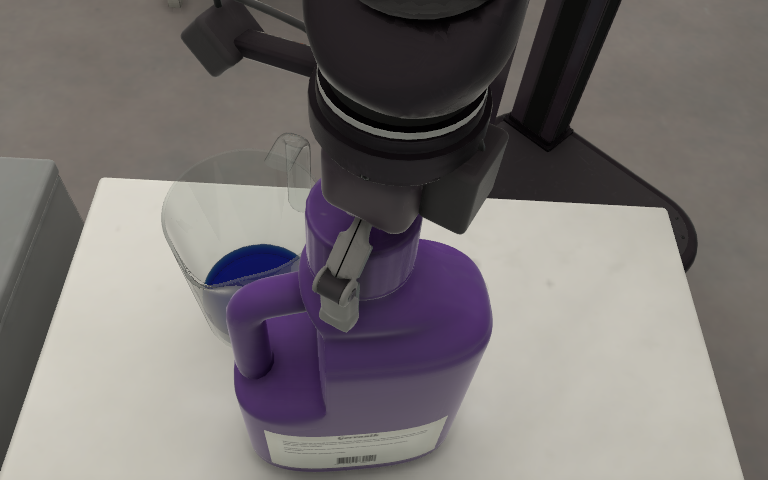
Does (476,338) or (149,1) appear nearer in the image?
(476,338)

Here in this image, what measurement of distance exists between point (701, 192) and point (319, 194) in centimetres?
179.9

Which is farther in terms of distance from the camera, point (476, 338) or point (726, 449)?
point (726, 449)

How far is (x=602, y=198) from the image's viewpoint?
1.47 metres

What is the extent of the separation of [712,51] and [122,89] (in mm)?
1906

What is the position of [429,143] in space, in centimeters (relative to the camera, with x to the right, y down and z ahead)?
(1.6, -3.3, 22.7)

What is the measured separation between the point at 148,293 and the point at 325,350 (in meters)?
0.31

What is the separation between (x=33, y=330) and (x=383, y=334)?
467 millimetres

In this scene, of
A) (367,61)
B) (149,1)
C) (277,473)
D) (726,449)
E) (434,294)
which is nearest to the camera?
(367,61)

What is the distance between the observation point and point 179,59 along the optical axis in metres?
2.02

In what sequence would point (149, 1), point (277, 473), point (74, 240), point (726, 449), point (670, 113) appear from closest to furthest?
point (277, 473)
point (726, 449)
point (74, 240)
point (670, 113)
point (149, 1)

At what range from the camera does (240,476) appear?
0.52m

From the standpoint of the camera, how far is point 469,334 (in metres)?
0.38

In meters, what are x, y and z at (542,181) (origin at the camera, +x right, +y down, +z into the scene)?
(0.357, -0.132, 1.481)

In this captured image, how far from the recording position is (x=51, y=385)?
550 mm

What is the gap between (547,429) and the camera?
21.92 inches

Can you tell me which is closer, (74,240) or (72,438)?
(72,438)

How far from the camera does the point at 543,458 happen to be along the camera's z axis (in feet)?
1.78

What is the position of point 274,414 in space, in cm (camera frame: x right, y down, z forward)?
(-7.1, 11.3, 42.7)

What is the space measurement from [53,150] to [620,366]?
5.471 feet

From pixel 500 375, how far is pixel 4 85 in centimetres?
188.3

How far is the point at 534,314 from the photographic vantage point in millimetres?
619

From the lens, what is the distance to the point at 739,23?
91.28 inches
